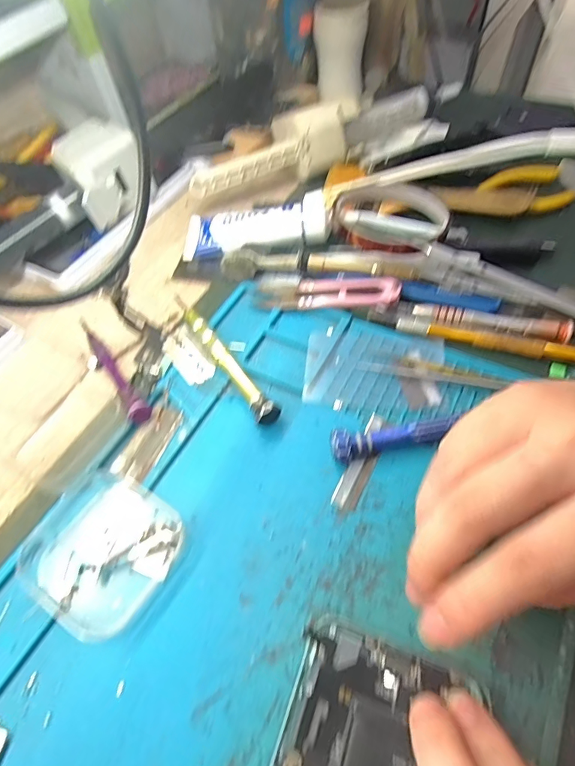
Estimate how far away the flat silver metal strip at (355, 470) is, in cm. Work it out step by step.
Edge pixels: (383, 419), (339, 512)
Actual size across the line of sight ≈ 5.6 cm
Apparent size = √((383 − 339)² + (512 − 419)²) = 103 px
Focal length ≈ 440 px
Depth = focal length × actual size / apparent size = 440 × 5.6 / 103 = 23.9 cm
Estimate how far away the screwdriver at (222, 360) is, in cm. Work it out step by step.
Edge pixels: (175, 299), (277, 419)
Actual size across the line of sight ≈ 10.1 cm
Apparent size = √((277 − 175)² + (419 − 299)²) = 157 px
Depth = focal length × actual size / apparent size = 440 × 10.1 / 157 = 28.3 cm
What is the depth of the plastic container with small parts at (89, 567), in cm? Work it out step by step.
Edge pixels: (154, 494), (50, 616)
Actual size across the line of sight ≈ 7.9 cm
Apparent size = √((154 − 50)² + (616 − 494)²) = 160 px
Depth = focal length × actual size / apparent size = 440 × 7.9 / 160 = 21.7 cm
